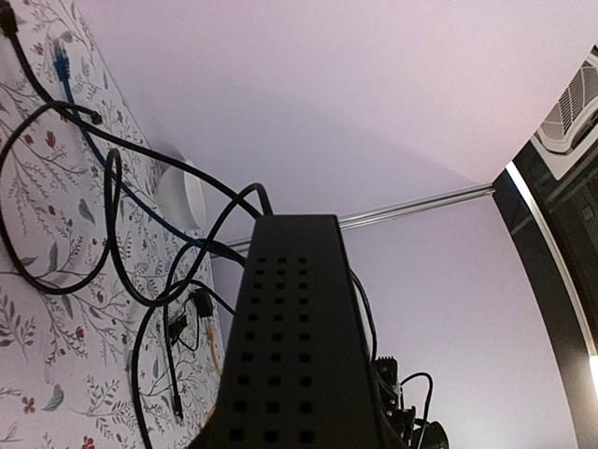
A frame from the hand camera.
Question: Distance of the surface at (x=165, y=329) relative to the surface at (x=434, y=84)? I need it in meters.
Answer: 0.598

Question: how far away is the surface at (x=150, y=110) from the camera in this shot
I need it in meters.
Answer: 0.434

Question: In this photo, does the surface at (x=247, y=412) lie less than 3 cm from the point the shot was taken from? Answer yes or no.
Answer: no

